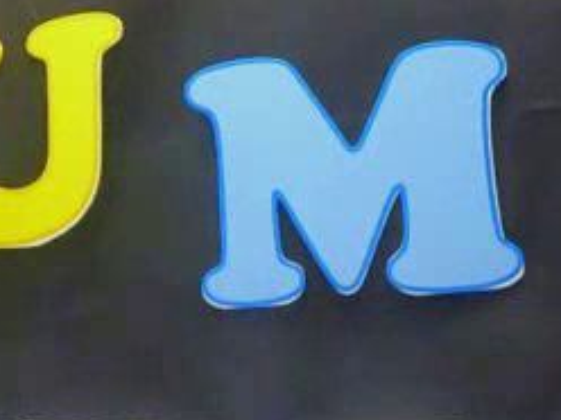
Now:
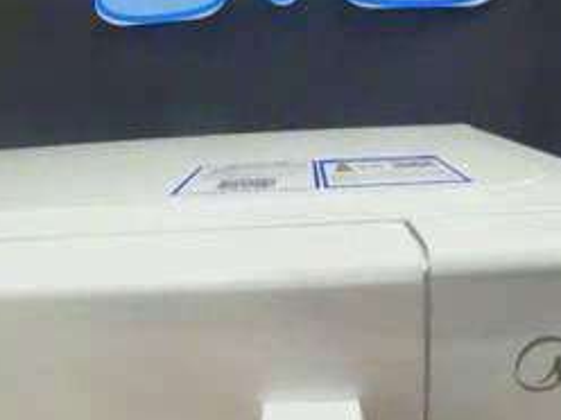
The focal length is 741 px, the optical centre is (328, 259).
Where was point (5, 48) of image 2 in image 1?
[140, 316]
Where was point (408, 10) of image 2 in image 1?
[449, 295]
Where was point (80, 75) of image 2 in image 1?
[196, 341]
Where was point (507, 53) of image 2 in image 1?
[531, 324]
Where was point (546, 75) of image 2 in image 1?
[559, 342]
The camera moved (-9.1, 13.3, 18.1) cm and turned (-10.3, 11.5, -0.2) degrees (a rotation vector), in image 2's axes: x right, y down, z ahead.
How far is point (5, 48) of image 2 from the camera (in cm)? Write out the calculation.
In image 1: (140, 316)
Lens distortion: too large to triangulate
Depth ≈ 54.7 cm
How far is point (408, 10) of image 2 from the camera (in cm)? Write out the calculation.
In image 1: (449, 295)
Lens distortion: too large to triangulate
Depth ≈ 54.7 cm
